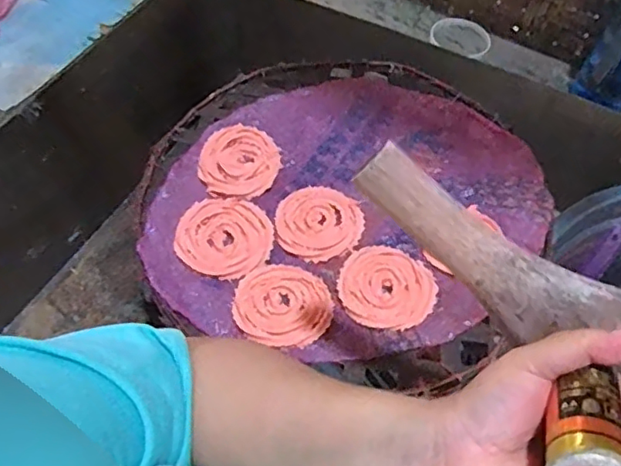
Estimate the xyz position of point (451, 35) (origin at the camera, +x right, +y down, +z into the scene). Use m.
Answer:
(0.211, -0.295, 0.873)

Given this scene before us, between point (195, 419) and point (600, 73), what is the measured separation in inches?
26.34

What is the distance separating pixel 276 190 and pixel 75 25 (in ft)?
0.997

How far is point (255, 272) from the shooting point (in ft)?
1.673

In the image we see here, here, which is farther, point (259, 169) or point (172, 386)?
point (259, 169)

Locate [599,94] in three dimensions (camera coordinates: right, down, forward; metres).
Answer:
(0.380, -0.182, 0.766)

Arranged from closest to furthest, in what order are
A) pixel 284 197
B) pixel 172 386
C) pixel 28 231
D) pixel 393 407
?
1. pixel 393 407
2. pixel 172 386
3. pixel 284 197
4. pixel 28 231

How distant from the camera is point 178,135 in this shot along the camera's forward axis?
23.69 inches

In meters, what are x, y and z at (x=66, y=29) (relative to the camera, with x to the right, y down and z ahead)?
(-0.267, -0.223, 0.639)

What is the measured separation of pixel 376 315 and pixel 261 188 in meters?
0.170

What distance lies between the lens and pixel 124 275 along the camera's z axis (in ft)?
2.471

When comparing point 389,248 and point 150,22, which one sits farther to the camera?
point 150,22

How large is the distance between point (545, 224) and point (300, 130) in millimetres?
261

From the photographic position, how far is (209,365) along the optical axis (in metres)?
0.356

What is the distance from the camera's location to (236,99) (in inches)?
24.91

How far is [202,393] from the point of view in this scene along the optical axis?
0.345m

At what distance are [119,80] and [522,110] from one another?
1.663 ft

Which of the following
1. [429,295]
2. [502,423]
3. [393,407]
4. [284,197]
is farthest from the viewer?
[284,197]

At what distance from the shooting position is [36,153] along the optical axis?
620 mm

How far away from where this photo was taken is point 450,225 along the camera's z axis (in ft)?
0.968

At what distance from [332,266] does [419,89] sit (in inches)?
9.76

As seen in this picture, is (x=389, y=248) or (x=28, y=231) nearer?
(x=389, y=248)

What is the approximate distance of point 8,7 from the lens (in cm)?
66.0
